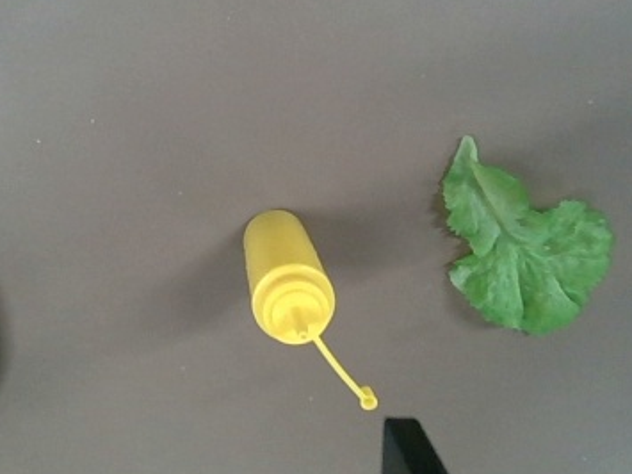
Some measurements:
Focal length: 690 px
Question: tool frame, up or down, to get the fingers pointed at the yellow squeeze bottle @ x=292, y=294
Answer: down

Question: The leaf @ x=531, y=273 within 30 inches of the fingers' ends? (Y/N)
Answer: Y

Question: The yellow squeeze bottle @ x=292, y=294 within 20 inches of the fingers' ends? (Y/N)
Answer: Y

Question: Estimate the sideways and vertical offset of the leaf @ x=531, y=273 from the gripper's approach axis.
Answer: right: 9.7 inches, then down: 2.1 inches

